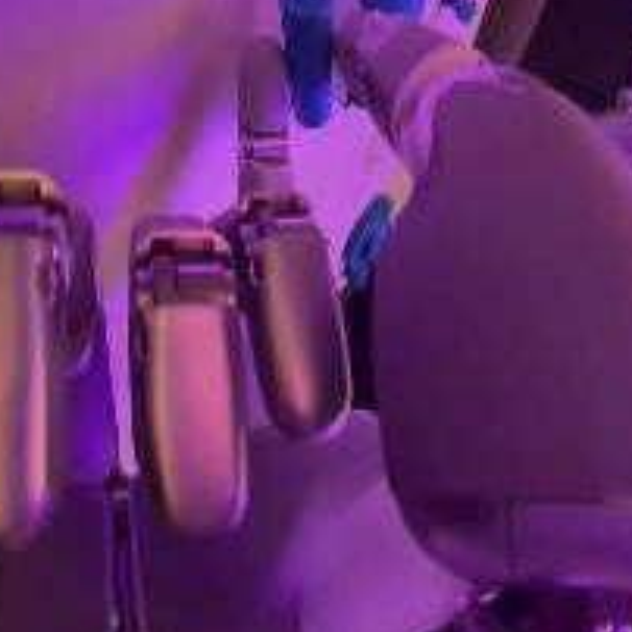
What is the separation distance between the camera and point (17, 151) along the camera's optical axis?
83 mm

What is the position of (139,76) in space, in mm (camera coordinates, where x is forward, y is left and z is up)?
(99, 49, 49)

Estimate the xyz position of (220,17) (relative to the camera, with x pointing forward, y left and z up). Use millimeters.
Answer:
(107, 29, 68)

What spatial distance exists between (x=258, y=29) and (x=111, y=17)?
0.054m

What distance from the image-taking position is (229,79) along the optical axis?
0.415 feet

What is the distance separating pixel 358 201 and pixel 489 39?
0.238m

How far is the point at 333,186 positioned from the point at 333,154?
27 millimetres

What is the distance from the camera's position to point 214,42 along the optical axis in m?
0.111

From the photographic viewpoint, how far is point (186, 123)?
0.406 feet

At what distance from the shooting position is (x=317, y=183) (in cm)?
22.8

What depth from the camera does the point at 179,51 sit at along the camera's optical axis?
0.104 m

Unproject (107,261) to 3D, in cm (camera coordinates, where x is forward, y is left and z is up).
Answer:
(13.2, 7.0, 1.2)

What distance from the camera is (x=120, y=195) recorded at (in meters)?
0.120

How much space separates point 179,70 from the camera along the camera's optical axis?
0.109 metres

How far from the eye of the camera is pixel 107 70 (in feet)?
0.296
